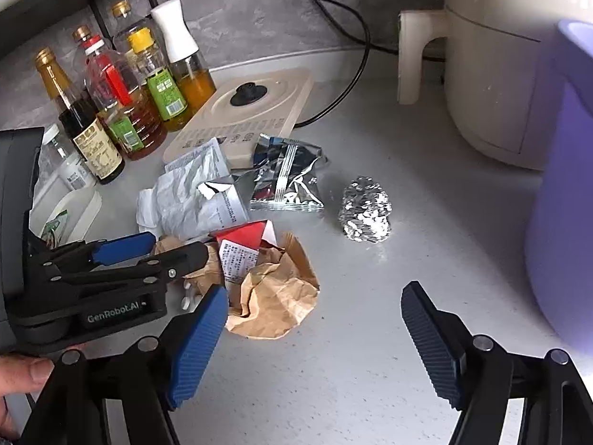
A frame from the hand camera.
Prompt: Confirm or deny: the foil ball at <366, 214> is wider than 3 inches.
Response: no

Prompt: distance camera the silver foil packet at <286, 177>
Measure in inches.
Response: ~9.8 inches

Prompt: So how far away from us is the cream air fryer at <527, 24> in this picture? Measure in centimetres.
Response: ~13.7 centimetres

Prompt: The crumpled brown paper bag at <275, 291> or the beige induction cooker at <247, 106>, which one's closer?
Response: the crumpled brown paper bag

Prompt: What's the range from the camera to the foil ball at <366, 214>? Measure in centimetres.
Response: ~20.2 centimetres

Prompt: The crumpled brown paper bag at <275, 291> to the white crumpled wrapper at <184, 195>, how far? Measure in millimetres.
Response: ~140 millimetres

